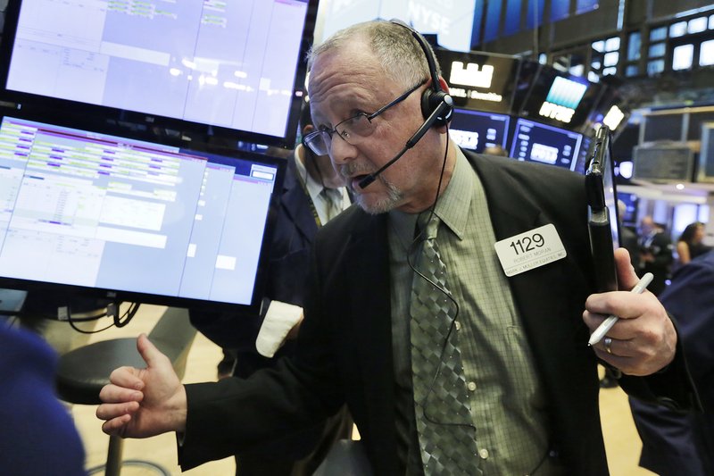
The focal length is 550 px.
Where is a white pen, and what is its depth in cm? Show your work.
Pixel: (615, 318)
Opposite edges: (589, 345), (651, 273)
Apparent size = sqrt((651 - 589)**2 + (345 - 273)**2) = 95 px
True size ~ 9.3 cm
Distance from the camera = focal length * true size / apparent size = 550 * 9.3 / 95 = 53.8 cm
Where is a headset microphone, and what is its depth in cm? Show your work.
Pixel: (411, 139)
Opposite edges: (360, 187), (452, 99)
Apparent size = sqrt((452 - 360)**2 + (187 - 99)**2) = 127 px
True size ~ 16.0 cm
Distance from the camera = focal length * true size / apparent size = 550 * 16.0 / 127 = 69.3 cm
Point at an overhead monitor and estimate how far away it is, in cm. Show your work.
Pixel: (480, 79)
Opposite edges: (439, 62), (513, 91)
Apparent size = sqrt((513 - 439)**2 + (91 - 62)**2) = 79 px
True size ~ 45.4 cm
Distance from the camera = focal length * true size / apparent size = 550 * 45.4 / 79 = 316.1 cm
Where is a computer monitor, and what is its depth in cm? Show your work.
Pixel: (560, 98)
Opposite edges: (525, 98), (596, 99)
Apparent size = sqrt((596 - 525)**2 + (99 - 98)**2) = 71 px
True size ~ 43.7 cm
Distance from the camera = focal length * true size / apparent size = 550 * 43.7 / 71 = 338.5 cm
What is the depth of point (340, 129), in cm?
70.6
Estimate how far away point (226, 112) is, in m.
0.770
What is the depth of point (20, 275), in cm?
71.1
